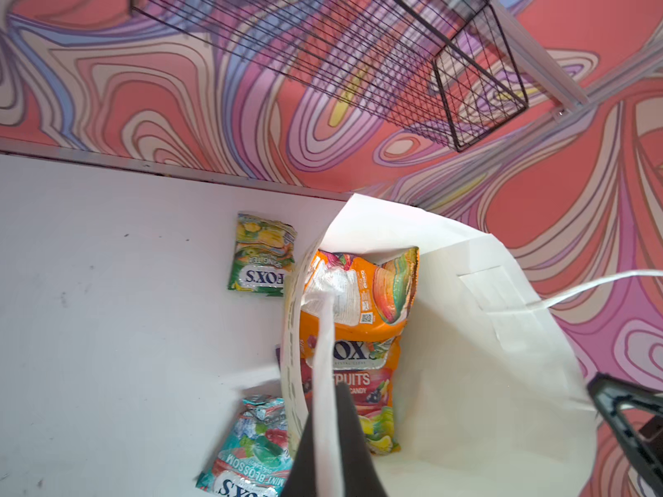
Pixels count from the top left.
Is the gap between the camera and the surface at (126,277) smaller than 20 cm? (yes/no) no
